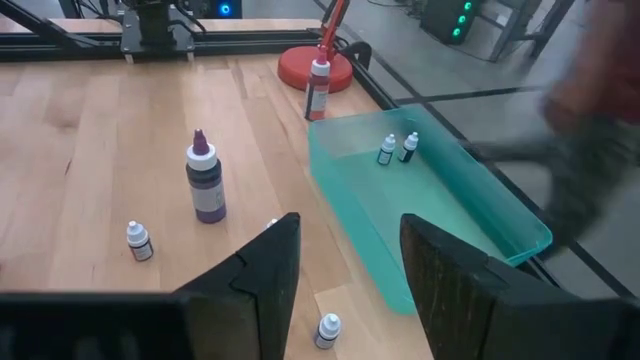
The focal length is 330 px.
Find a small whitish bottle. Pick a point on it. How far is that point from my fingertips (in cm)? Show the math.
Where the fingertips would meet: pixel (350, 234), depth ~ 10.9 cm
Small whitish bottle: pixel (407, 150), depth ~ 47.8 cm
Ahead = object depth - fingertip depth = 47.8 - 10.9 = 36.9 cm
Right of the fingertips ~ 12.0 cm
Down from the fingertips ~ -6.1 cm
Total distance = sqrt(ahead**2 + right**2 + down**2) = sqrt(36.9**2 + 12.0**2 + (-6.1)**2) = 39.3 cm
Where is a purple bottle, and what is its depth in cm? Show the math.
Location: (203, 163)
Opposite edges: (188, 178), (221, 173)
Size in the image = sqrt((221 - 188)**2 + (178 - 173)**2) = 33 px
True size ~ 3.2 cm
Distance from the camera = focal length * true size / size in the image = 330 * 3.2 / 33 = 32.0 cm
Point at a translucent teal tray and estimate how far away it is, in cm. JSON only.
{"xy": [441, 188], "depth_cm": 46.2}
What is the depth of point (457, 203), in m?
0.446
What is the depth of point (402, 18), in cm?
356.3
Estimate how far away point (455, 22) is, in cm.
303.3
